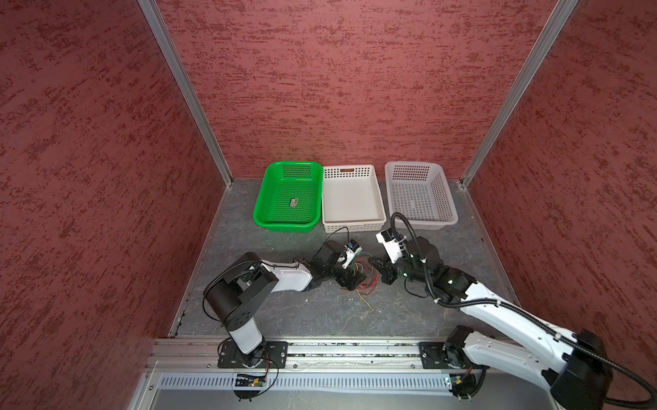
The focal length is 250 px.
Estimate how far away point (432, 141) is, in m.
1.111
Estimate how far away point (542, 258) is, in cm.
81.2
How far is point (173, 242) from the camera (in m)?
0.853
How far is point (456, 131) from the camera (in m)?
1.071
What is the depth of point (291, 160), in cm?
119.1
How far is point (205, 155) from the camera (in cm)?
107.7
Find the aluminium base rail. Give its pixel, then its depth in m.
(304, 356), 0.763 m
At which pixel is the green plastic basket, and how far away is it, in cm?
(289, 199), 116.4 cm
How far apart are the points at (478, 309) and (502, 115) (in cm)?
82.5
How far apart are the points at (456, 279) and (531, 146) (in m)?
0.635
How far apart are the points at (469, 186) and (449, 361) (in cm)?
85.9
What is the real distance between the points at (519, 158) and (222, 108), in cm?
115.9
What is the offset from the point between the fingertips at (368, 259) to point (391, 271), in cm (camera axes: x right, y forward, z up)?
5.2, -8.9, -1.3
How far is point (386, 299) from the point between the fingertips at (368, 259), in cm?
20.7
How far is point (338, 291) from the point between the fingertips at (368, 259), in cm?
20.8
